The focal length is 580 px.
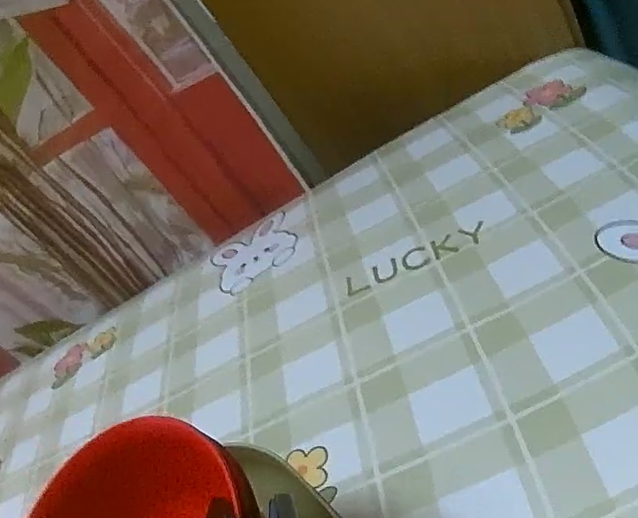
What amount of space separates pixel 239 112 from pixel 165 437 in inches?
15.26

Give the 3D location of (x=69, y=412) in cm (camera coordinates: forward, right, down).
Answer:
(44.7, -20.6, 12.3)

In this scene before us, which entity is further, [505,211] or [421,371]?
[505,211]

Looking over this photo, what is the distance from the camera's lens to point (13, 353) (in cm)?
63.1

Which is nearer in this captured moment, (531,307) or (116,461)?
(116,461)

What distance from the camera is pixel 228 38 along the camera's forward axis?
488 mm

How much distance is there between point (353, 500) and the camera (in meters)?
0.260

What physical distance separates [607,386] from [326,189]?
12.58 inches

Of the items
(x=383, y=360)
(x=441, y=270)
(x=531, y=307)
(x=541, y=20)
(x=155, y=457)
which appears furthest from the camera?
(x=541, y=20)

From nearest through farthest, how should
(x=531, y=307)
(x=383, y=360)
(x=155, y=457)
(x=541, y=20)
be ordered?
1. (x=155, y=457)
2. (x=531, y=307)
3. (x=383, y=360)
4. (x=541, y=20)

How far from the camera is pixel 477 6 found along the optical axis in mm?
495

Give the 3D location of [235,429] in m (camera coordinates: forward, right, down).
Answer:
(0.336, -0.049, 0.100)

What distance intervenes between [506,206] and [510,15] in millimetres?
241

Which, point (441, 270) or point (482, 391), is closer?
point (482, 391)

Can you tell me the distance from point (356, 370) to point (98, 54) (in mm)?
348

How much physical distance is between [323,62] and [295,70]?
1.05 inches

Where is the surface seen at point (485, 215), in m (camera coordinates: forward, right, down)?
(0.369, 0.106, -0.030)

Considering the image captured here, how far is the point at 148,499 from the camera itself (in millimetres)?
190

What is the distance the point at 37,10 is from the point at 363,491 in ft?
1.468

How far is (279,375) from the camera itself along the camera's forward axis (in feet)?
1.160

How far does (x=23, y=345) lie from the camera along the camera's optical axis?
2.063 feet

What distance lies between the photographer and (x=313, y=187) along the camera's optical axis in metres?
0.568

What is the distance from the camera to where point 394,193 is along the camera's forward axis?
44.6 centimetres
